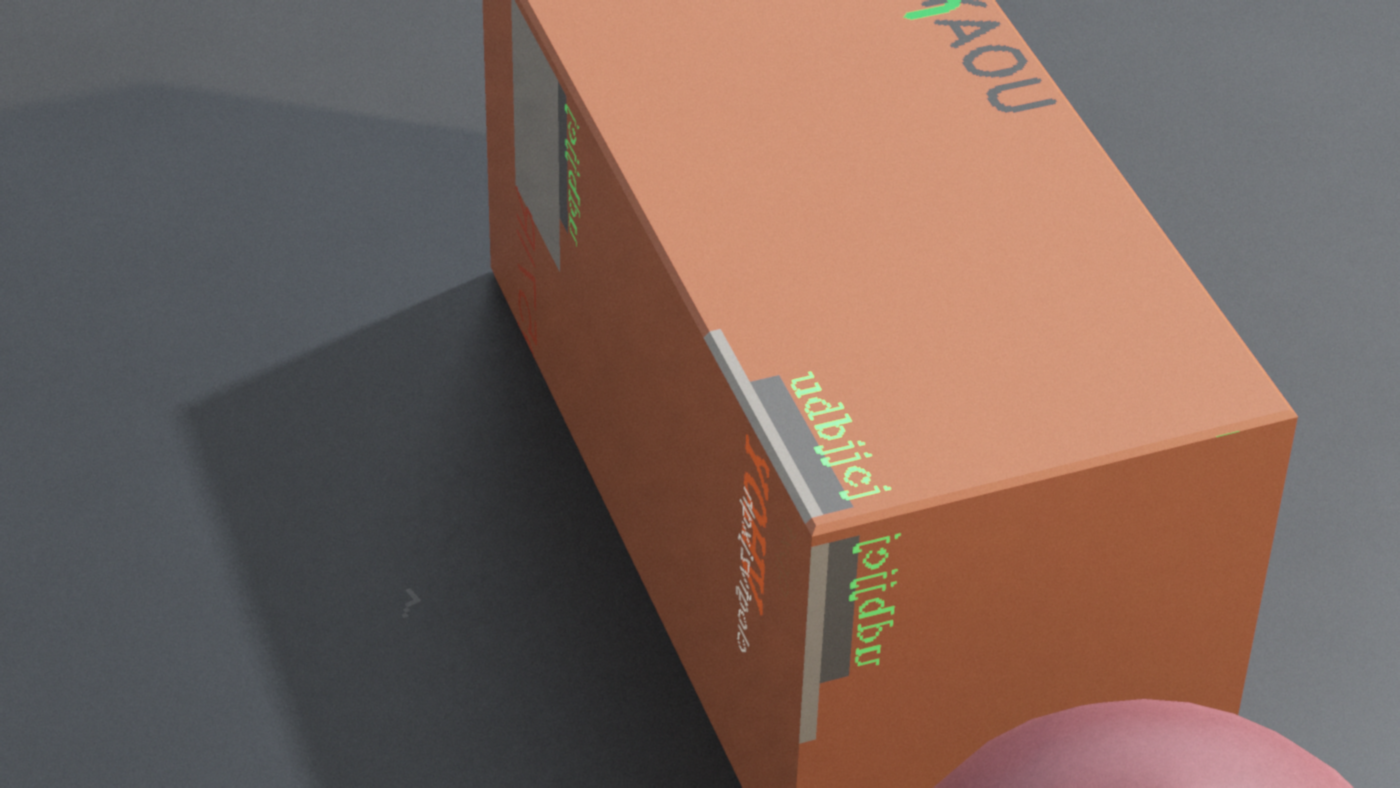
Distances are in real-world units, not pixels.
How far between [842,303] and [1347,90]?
17.6 centimetres

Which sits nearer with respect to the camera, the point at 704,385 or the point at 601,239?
the point at 704,385

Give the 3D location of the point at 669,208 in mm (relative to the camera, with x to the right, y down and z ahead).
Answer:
(-4, -24, 416)

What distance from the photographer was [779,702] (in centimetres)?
40.2

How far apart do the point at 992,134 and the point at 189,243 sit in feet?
0.480

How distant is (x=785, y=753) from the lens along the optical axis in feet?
1.329

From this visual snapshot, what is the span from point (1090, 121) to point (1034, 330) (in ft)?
0.481

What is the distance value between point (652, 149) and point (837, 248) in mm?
31

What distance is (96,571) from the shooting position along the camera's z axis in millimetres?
457

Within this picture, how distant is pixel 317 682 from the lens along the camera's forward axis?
1.452 feet

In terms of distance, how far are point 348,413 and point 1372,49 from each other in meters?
0.195

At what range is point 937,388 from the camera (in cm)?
39.1

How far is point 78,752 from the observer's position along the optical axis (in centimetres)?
43.2

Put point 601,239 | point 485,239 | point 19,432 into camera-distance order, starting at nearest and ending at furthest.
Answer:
point 601,239
point 19,432
point 485,239

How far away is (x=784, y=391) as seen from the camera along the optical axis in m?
0.391

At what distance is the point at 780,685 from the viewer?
40.0cm

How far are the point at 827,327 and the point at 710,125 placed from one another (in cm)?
4.3

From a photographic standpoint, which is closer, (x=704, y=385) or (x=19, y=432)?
(x=704, y=385)

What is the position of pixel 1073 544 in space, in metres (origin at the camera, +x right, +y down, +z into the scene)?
(0.046, 0.018, 0.391)

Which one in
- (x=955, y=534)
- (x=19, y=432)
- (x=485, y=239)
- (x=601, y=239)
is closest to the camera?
(x=955, y=534)

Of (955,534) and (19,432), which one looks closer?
(955,534)

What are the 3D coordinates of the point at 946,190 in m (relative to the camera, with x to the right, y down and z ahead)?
(0.032, -0.027, 0.420)

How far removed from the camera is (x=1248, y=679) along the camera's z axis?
446 mm
